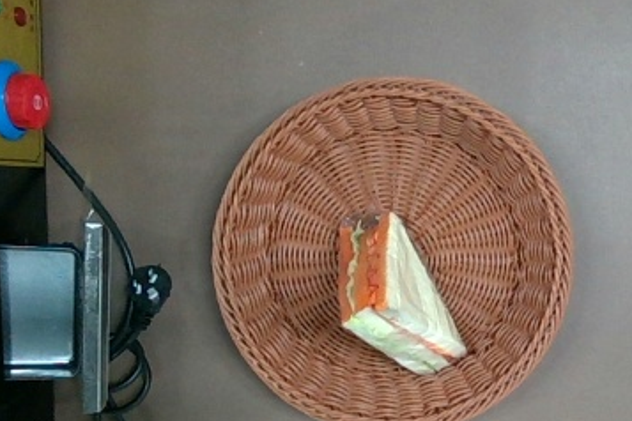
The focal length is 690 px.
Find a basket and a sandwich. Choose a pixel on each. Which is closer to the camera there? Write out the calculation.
Basket: at (503, 149), depth ~ 55.1 cm
Sandwich: at (392, 294), depth ~ 49.1 cm
Depths: 49.1 < 55.1
Closer: sandwich
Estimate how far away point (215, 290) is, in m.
0.609
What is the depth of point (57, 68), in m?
0.572
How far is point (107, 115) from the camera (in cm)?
58.0
